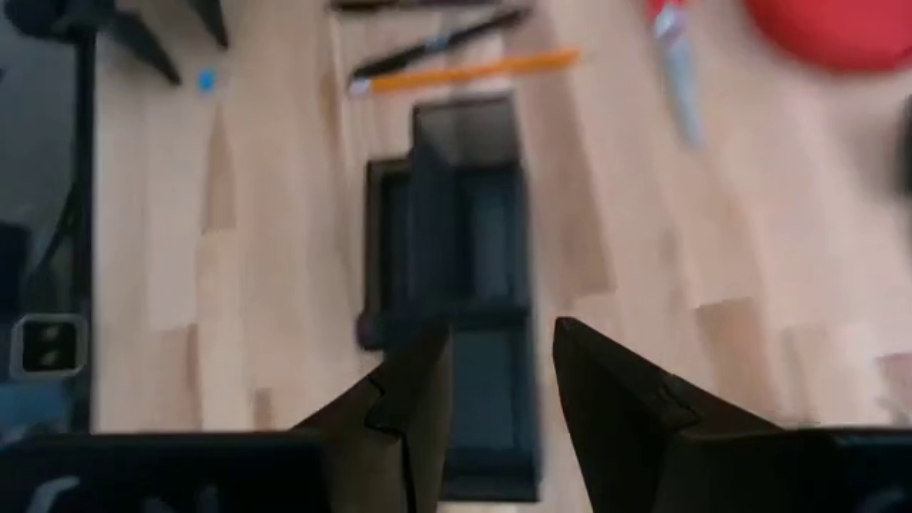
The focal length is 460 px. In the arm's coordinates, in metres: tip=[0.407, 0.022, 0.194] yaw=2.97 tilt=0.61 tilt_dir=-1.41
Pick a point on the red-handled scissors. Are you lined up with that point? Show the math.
Red-handled scissors: pixel (676, 52)
Spot straight below the gripper: (550, 348)
Gap right in the image ~ 0.091 m
Gap up in the image ~ 0.199 m
Image right, in the arm's axes = (cos(yaw), sin(yaw)) = (cos(2.97), sin(2.97)) = (-0.985, 0.171)
Image up, in the arm's axes = (-sin(yaw), cos(yaw)) = (-0.171, -0.985)
Move = gap right * image right + gap up * image up = 0.091 * (-0.985, 0.171) + 0.199 * (-0.171, -0.985) = (-0.124, -0.180) m
Target = tip + move = (0.407, 0.022) + (-0.124, -0.180) = (0.283, -0.158) m
Length of the move = sqrt((-0.124)**2 + (-0.180)**2) = 0.219 m
Lined up (within 0.02 m)? 0.219 >= 0.02, so no
